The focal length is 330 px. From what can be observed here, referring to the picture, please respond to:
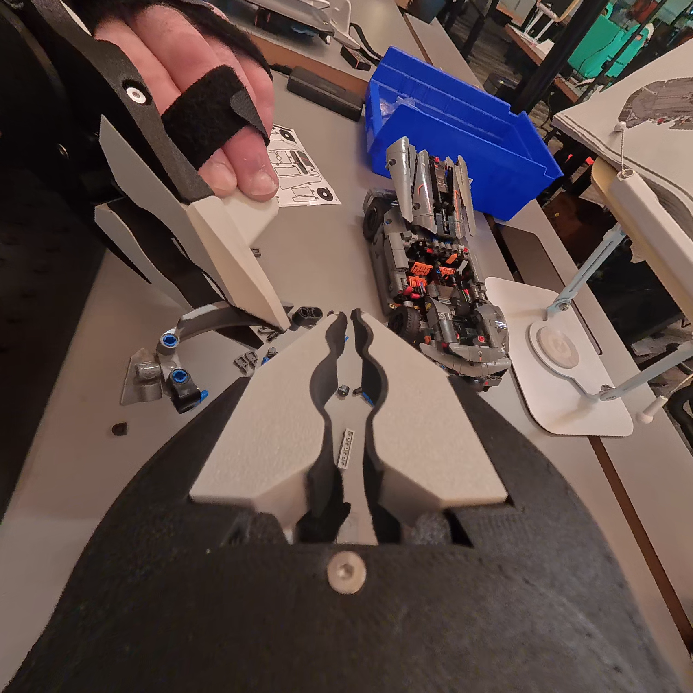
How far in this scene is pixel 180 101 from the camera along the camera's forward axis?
127mm

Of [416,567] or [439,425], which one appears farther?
[439,425]

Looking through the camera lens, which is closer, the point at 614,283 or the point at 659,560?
the point at 659,560

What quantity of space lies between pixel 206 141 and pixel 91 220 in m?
0.08

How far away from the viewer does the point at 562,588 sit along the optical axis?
2.01 inches

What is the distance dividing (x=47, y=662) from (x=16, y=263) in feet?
0.96

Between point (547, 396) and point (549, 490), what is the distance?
367 mm

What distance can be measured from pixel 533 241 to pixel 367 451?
0.64 m

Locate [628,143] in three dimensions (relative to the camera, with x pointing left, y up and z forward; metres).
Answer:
(-0.302, 0.218, 0.347)

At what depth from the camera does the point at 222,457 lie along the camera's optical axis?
0.234 feet

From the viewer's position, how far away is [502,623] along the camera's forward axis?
4.4cm

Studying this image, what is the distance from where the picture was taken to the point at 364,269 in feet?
1.27

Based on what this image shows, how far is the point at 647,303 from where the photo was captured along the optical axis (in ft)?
5.34

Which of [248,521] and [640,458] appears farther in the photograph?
[640,458]

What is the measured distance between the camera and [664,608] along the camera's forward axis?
291 mm

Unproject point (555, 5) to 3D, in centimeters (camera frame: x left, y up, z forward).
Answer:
(-141.2, 230.9, 219.6)

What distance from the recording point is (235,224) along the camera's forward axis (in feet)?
0.49
